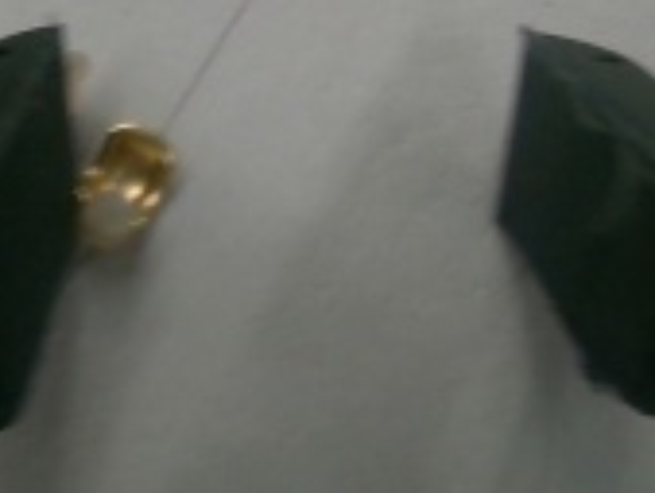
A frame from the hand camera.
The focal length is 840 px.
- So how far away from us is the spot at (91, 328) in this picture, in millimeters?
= 101
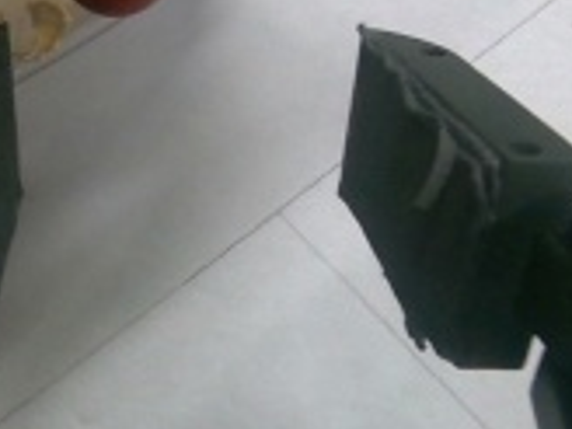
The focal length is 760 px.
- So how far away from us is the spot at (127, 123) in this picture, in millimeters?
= 155
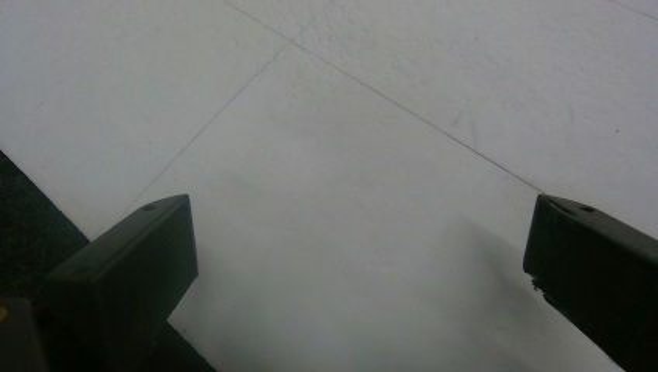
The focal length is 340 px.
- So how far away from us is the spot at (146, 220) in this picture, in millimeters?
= 75
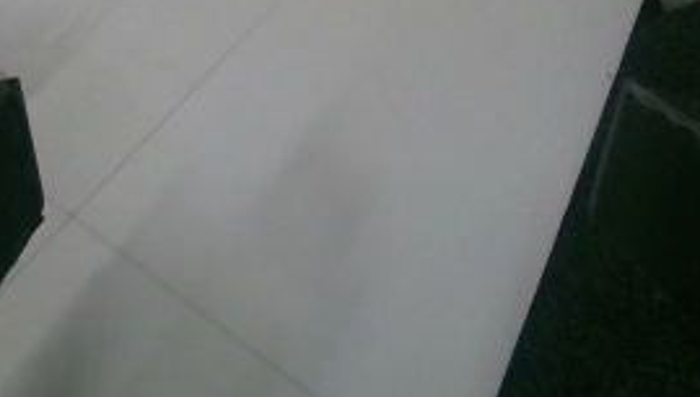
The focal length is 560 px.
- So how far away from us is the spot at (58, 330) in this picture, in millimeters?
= 118
